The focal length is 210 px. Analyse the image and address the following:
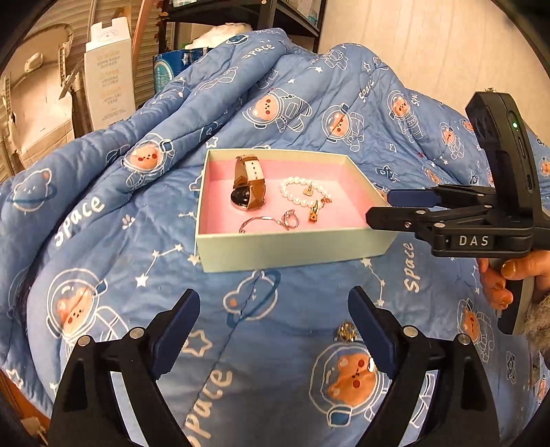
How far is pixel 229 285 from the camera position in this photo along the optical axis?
0.175m

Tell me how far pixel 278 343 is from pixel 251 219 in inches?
5.32

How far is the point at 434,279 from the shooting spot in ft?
0.672

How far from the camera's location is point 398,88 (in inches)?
13.47

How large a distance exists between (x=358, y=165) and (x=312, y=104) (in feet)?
0.482

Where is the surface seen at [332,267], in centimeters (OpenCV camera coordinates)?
(5.8, 3.6, 20.3)

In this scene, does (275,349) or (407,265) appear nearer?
(275,349)

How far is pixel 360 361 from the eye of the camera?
13.7cm

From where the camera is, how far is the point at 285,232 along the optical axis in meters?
0.160

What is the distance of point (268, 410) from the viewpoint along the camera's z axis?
10.6 cm

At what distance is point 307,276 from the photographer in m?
0.192

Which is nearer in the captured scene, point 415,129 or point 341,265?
point 341,265

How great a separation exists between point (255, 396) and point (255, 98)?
400 millimetres

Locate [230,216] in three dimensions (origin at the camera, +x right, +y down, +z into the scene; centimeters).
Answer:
(-5.0, -1.7, 23.5)

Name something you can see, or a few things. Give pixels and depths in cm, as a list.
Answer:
- blue quilt (138, 240): 18.0 cm
- pink box (292, 247): 17.6 cm

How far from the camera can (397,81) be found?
13.37 inches

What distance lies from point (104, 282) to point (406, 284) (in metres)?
0.305

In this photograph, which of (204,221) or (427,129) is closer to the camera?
(204,221)
